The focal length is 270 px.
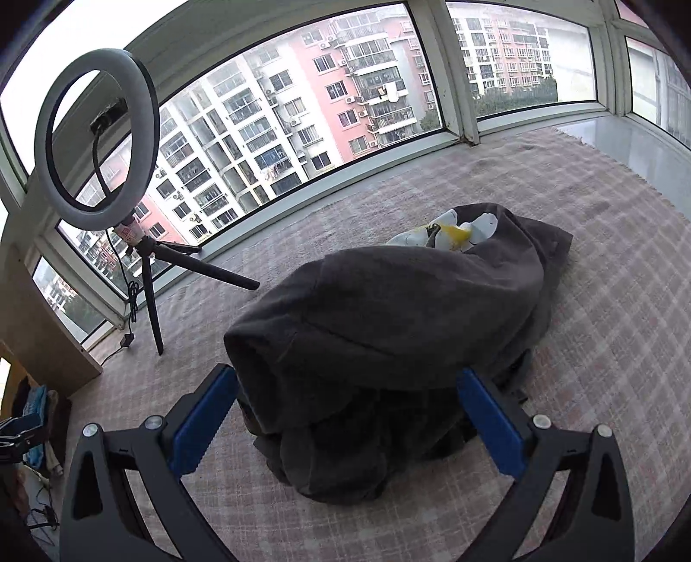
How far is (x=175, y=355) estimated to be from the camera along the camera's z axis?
322 mm

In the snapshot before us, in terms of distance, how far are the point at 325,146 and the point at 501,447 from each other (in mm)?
478

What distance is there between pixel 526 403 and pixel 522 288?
91 mm

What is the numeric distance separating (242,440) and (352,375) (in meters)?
0.175

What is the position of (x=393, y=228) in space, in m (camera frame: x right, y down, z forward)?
(0.059, -0.076, 0.318)

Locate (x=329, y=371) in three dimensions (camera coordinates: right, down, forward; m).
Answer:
(-0.006, 0.032, 0.103)

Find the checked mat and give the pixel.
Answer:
(605,277)

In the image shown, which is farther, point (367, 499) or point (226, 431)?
point (226, 431)

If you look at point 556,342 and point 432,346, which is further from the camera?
point 556,342

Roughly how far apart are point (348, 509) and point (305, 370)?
0.428 feet

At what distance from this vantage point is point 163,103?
0.887 feet

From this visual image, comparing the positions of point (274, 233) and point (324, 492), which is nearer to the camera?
point (324, 492)

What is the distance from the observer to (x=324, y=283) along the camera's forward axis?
100mm

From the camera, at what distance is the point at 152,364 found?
0.331 meters

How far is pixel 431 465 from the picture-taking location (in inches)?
5.78

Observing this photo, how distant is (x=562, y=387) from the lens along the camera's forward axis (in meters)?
0.138

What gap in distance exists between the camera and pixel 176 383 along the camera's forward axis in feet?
0.934

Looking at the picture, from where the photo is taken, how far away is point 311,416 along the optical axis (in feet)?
0.366
